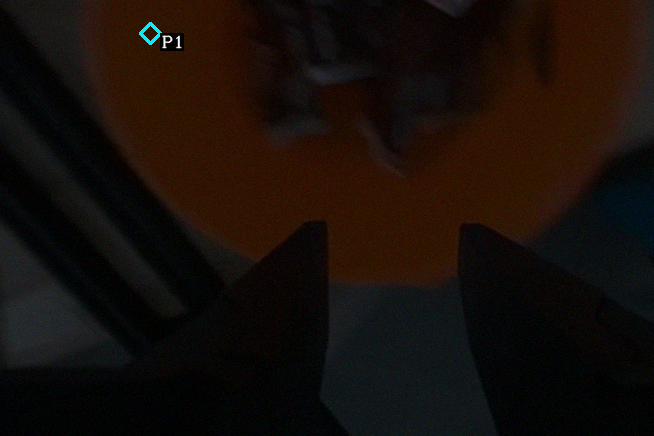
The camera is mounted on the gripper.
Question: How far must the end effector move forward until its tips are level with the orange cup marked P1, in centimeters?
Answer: 7.3 cm.

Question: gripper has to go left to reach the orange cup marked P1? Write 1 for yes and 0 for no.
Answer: 1

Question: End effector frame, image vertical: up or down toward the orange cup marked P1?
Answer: Up.

